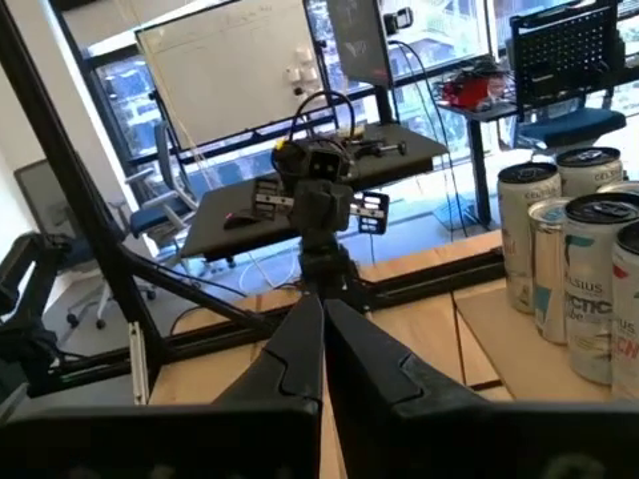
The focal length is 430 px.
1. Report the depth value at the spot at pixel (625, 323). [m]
Close to 0.31 meters.
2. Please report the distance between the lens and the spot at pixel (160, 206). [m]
Looks like 2.99 meters.
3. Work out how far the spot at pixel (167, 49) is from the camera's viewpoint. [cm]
The spot at pixel (167, 49) sits about 306 centimeters away.
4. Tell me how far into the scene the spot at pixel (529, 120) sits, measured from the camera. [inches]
It's 113 inches away.
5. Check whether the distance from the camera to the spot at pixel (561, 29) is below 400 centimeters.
Yes
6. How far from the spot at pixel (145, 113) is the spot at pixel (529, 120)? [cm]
Approximately 291 centimeters.
